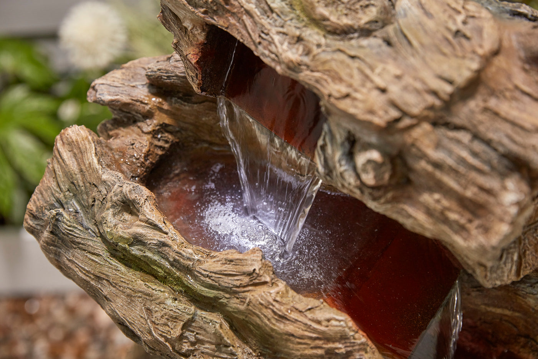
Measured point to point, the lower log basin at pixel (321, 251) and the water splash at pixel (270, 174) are 6.0 centimeters apart.
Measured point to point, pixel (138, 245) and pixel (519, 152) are 19.8 centimeters apart.
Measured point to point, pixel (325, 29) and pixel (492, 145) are 9.1 centimeters apart.
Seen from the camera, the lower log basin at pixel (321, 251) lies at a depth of 41.6 centimeters.
